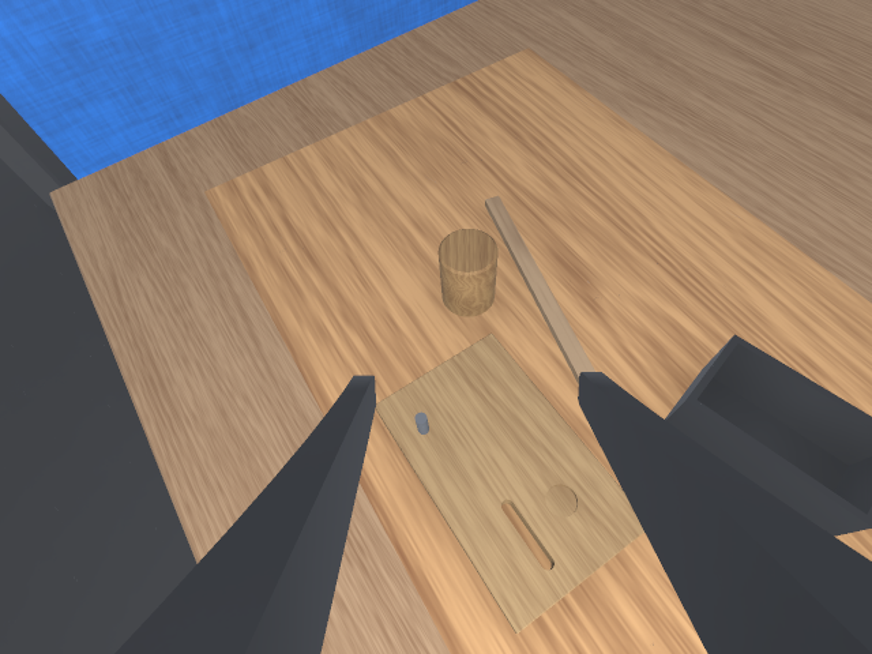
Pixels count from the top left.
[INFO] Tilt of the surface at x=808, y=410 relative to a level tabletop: 90 degrees
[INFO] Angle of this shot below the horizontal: 59 degrees
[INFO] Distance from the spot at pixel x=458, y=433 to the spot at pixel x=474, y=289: 89 millimetres
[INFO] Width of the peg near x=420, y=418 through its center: 7 millimetres
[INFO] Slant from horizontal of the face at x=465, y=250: 0 degrees
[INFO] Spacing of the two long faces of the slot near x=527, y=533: 7 millimetres
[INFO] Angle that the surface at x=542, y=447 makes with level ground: 0 degrees
